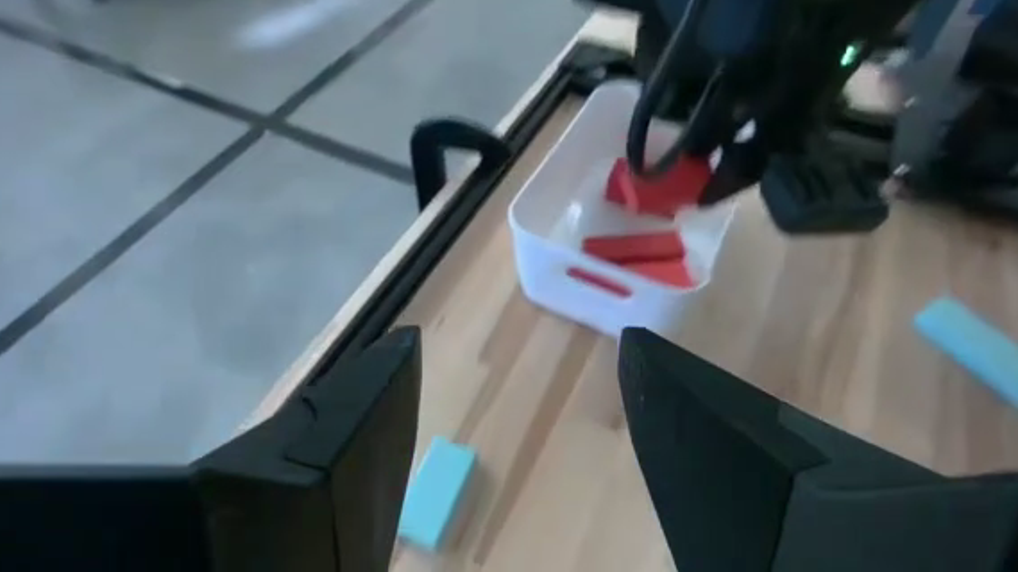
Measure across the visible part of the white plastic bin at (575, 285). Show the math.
Actual size ≈ 15.5 cm
Edges: (543, 162), (706, 282)
Size in pixels = √((706 - 543)² + (282 - 162)²) = 202 px
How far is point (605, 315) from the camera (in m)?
0.407
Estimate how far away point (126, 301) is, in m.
1.582
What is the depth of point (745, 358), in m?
0.407
